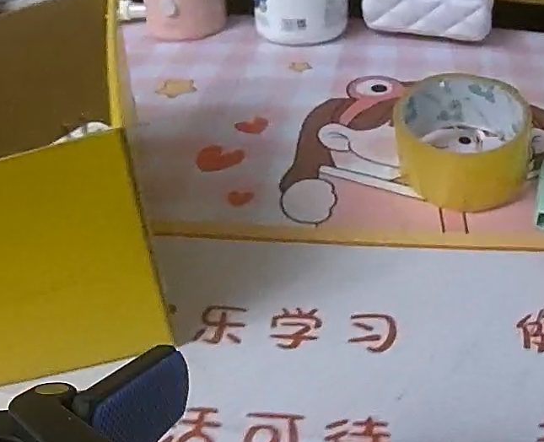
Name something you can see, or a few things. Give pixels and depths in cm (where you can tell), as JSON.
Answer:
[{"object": "yellow tape roll", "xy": [464, 143]}, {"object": "white pouch", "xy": [428, 2], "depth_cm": 56.6}]

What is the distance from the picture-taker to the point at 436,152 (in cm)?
36.0

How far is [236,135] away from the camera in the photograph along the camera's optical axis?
1.544 feet

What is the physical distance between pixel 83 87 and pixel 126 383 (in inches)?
14.04

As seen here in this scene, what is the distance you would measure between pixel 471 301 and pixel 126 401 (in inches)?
9.35

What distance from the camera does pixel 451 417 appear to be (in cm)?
26.3

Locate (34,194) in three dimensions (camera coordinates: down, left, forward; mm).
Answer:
(-10, 96, 240)

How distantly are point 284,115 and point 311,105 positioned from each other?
0.025 m

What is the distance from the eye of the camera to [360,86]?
1.715 ft

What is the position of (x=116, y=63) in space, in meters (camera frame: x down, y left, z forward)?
(-0.074, 0.077, 0.292)

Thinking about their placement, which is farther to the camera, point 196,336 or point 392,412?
point 196,336

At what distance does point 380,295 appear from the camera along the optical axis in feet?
1.077

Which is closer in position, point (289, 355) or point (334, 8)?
point (289, 355)

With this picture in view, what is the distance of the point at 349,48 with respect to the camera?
590 millimetres

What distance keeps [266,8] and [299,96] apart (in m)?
0.130

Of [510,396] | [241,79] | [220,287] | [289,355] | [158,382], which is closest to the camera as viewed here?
[158,382]

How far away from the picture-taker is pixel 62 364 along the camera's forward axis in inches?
11.67

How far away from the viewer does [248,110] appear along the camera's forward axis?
1.649 feet
